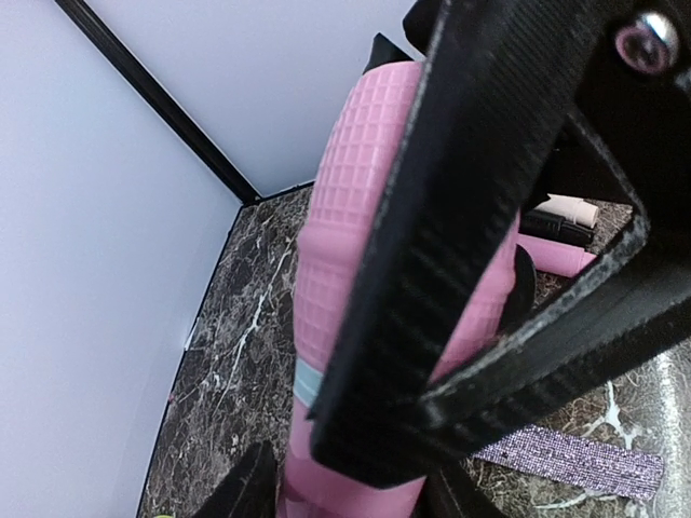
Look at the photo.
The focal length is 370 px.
camera distance: the point at (143,29) less than the point at (246,139)? (Y/N)
Y
How far back is the point at (189,478) relative to the point at (523,260), as seen by the camera?
Roughly 111mm
What's the distance to the point at (145,300) from the camera position?
Roughly 567mm
What's the length of the vector from the point at (189,478) to the point at (639,411)?
Roughly 526mm
How do the point at (639,411) and the point at (112,338) compare, which is closer to the camera?
The point at (639,411)
